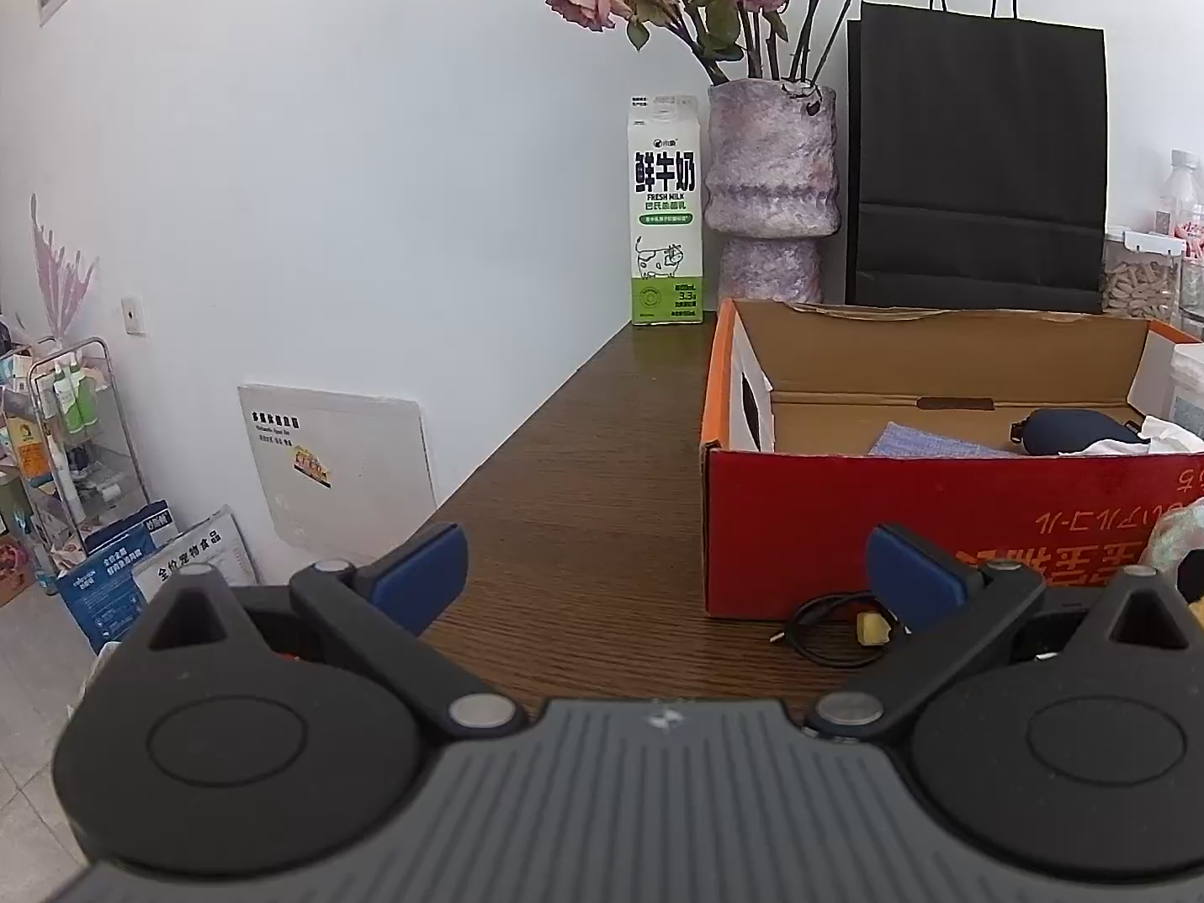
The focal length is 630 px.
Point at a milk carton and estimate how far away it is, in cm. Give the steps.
Location: (661, 130)
Edges: (631, 210), (701, 210)
Size in pixels = 701 − 631 = 70 px
Physical size ≈ 6.8 cm
Depth = focal length × physical size / size in pixels = 630 × 6.8 / 70 = 61.2 cm
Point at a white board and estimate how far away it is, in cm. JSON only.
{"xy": [343, 468], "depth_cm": 93.0}
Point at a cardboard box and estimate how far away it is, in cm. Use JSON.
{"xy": [806, 388], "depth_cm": 41.6}
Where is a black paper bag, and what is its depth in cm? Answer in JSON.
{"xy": [978, 122], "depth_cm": 50.0}
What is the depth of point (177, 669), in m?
0.05
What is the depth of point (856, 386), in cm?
41.3
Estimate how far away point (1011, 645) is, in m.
0.08
